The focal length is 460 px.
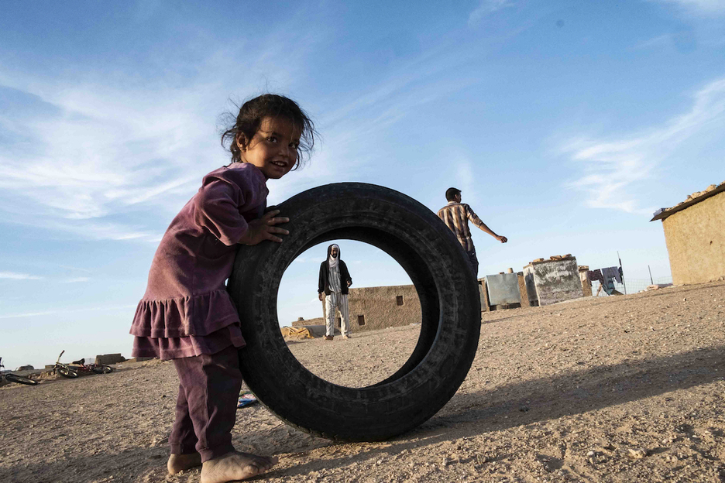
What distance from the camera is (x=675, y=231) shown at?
14344 mm

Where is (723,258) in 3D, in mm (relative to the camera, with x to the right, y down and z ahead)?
(9826, 474, 12586)

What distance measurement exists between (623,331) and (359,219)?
368 centimetres

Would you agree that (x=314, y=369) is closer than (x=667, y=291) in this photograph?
Yes

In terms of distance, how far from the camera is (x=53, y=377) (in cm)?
945

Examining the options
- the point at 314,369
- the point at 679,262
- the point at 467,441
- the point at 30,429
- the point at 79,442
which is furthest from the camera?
the point at 679,262

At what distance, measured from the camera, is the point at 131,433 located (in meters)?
2.97

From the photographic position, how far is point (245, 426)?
2.77m

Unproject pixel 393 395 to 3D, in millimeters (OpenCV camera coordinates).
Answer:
(136, 683, 2055)

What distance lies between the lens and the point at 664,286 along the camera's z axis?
16422 millimetres

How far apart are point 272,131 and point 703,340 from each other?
137 inches

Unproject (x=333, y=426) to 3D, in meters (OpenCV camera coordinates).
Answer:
(-0.12, 0.78, 1.94)

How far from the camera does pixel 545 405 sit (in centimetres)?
233

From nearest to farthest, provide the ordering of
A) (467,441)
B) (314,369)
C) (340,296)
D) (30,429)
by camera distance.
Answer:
(467,441)
(30,429)
(314,369)
(340,296)

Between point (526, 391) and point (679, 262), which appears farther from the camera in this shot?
point (679, 262)

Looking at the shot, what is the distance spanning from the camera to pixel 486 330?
7316 mm

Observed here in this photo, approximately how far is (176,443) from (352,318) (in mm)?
15205

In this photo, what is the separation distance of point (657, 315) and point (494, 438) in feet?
14.9

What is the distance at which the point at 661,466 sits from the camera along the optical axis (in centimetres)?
143

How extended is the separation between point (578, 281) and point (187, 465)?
64.3 ft

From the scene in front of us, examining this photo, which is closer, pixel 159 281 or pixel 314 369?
pixel 159 281

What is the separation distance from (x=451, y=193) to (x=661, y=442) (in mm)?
5640

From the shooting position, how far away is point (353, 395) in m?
2.00
